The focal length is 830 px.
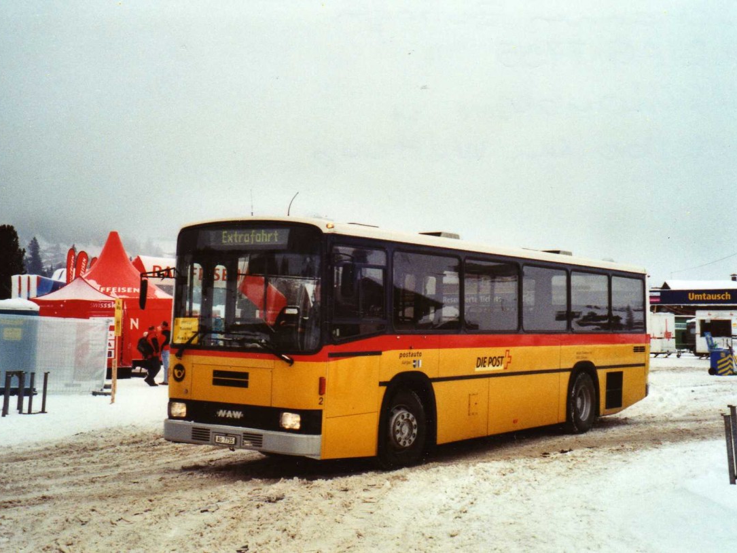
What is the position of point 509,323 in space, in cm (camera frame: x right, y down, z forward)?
(210, 70, 1245)

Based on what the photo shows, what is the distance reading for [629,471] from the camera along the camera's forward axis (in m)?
9.78

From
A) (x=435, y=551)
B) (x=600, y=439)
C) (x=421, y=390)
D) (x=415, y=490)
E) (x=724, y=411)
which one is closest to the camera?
(x=435, y=551)

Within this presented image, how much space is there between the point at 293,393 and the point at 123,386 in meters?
15.8

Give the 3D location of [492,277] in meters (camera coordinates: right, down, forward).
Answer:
(1.79, 0.01, 12.08)

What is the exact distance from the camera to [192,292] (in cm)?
987

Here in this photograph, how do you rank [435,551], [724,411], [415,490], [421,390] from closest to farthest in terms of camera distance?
[435,551] < [415,490] < [421,390] < [724,411]

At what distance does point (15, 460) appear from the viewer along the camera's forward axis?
10.8 metres

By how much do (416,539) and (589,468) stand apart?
4123 mm

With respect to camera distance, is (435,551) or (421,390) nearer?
(435,551)

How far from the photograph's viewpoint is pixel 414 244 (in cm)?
1061

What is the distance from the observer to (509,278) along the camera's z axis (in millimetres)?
12514

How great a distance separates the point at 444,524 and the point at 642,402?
14.5 metres

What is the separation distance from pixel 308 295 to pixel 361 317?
2.55ft

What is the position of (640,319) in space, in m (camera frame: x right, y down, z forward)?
(5.28, 0.84, 16.29)

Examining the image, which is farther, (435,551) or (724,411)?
(724,411)

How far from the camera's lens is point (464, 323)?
37.4 ft

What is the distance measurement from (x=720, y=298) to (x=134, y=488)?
49765 millimetres

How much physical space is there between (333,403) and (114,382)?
32.9ft

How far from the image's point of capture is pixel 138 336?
1116 inches

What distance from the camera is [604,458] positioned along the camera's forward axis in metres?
11.0

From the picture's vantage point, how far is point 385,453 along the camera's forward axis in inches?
392

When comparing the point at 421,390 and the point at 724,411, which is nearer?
the point at 421,390
